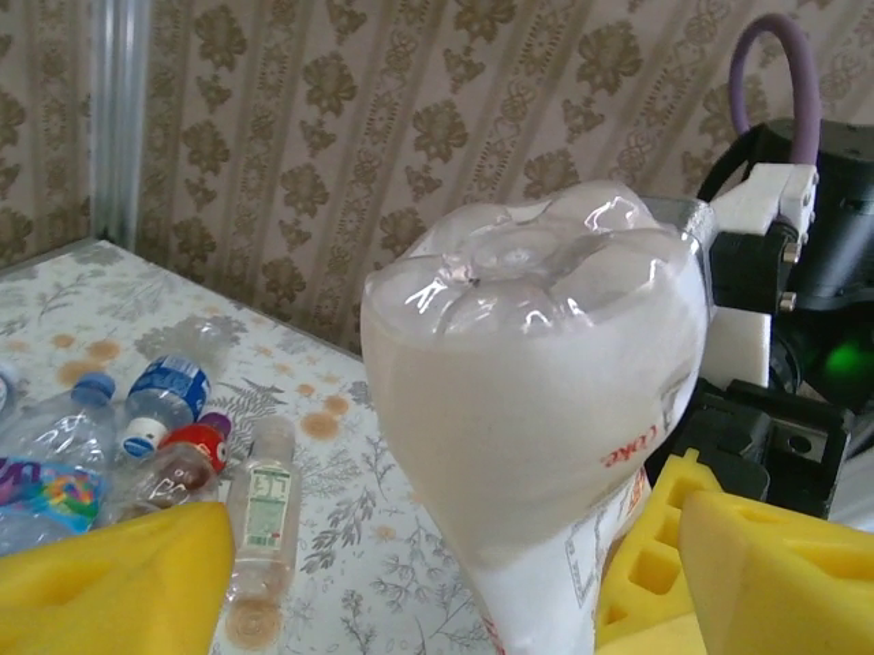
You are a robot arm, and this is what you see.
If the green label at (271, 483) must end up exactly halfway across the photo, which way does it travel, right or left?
right
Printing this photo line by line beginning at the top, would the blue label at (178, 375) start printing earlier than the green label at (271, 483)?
yes
